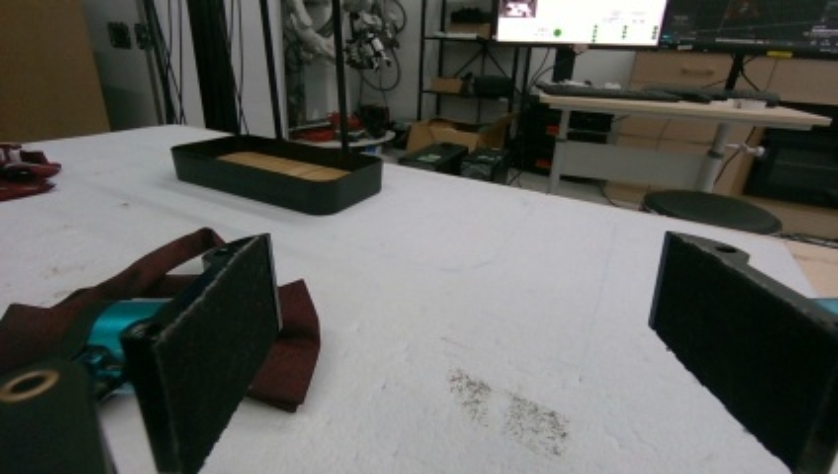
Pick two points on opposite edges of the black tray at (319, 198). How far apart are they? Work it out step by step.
Real span ~ 20.2 cm
Opposite edges: (173, 156), (378, 191)
Apparent span = sqrt((378 - 173)**2 + (191 - 156)**2) = 208 px
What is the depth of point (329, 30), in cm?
276.2
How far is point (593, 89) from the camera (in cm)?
143.3
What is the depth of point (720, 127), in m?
1.59
